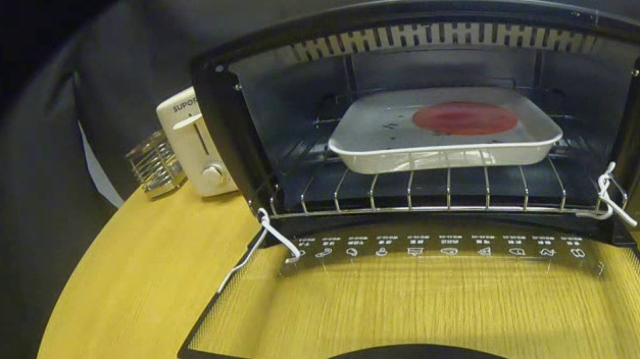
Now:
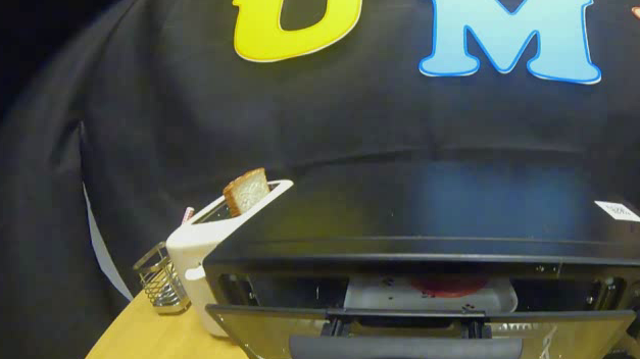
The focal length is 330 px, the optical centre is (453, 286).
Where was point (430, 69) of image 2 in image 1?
out of view
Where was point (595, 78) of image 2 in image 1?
out of view
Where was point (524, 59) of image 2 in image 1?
out of view
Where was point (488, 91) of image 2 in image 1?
out of view
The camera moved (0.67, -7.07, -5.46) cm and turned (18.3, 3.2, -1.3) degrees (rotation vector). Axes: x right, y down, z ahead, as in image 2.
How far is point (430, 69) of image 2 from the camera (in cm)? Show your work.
Same point in image 1: out of view, so can't triangulate
Depth ≈ 48.0 cm
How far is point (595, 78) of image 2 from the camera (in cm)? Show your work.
Same point in image 1: out of view, so can't triangulate
Depth ≈ 48.5 cm
